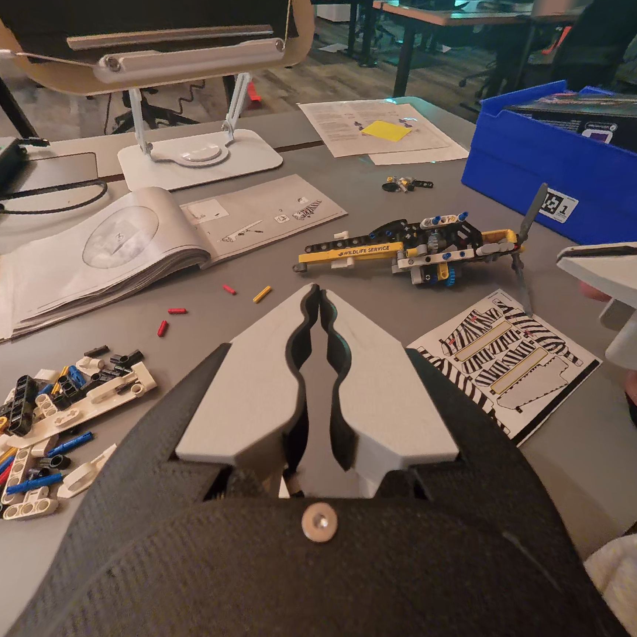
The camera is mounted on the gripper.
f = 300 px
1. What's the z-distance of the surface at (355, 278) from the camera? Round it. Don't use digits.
twelve inches
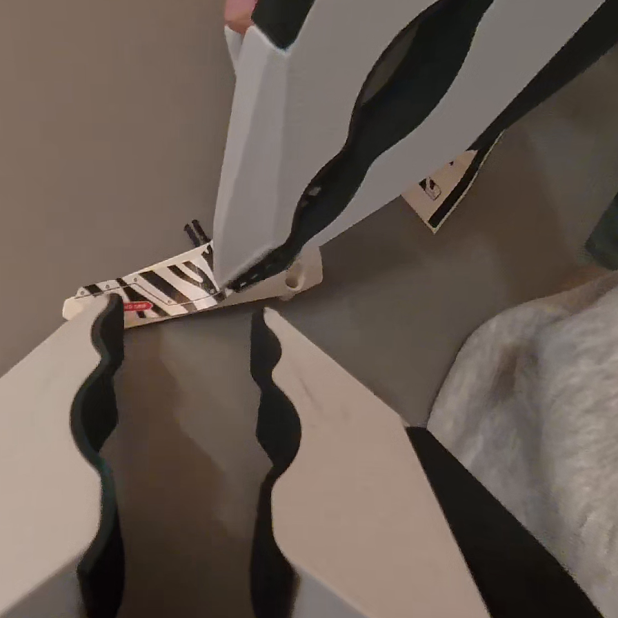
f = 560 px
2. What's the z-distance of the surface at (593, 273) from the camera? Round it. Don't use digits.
thirteen inches
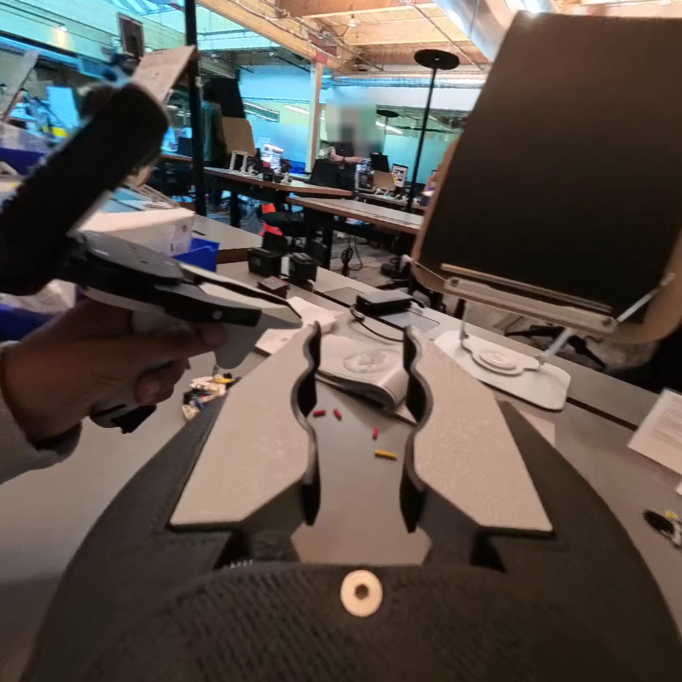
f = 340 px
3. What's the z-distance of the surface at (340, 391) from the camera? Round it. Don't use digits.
seventeen inches
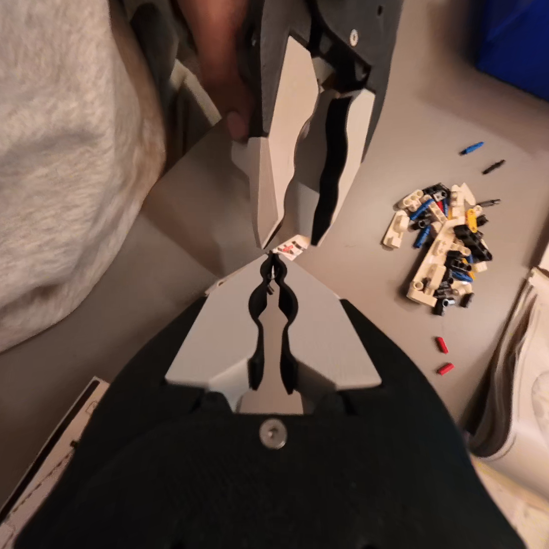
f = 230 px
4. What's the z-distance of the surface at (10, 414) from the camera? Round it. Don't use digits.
six inches
